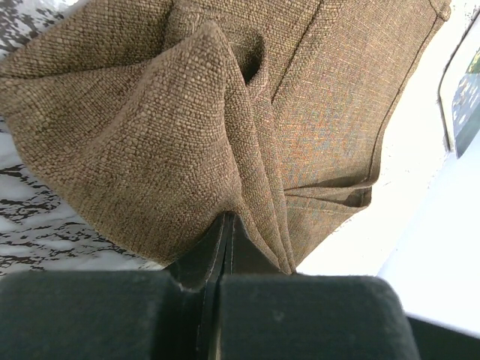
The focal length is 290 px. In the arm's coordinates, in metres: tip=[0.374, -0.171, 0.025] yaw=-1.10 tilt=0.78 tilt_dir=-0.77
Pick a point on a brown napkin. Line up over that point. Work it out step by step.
Brown napkin: at (188, 127)
Spot straight below the gripper: (217, 211)
Gap right in the image ≈ -0.025 m
Gap up in the image ≈ 0.065 m
Image right, in the arm's axes = (cos(yaw), sin(yaw)) = (cos(-1.10), sin(-1.10)) = (0.454, -0.891)
Image up, in the arm's axes = (-sin(yaw), cos(yaw)) = (0.891, 0.454)
Move = gap right × image right + gap up × image up = -0.025 × (0.454, -0.891) + 0.065 × (0.891, 0.454) = (0.047, 0.052) m
Goal = tip + move = (0.374, -0.171) + (0.047, 0.052) = (0.421, -0.119) m
Distance to move = √(0.047² + 0.052²) = 0.070 m
Lined up already (within 0.02 m)? 0.070 ≥ 0.02, so no
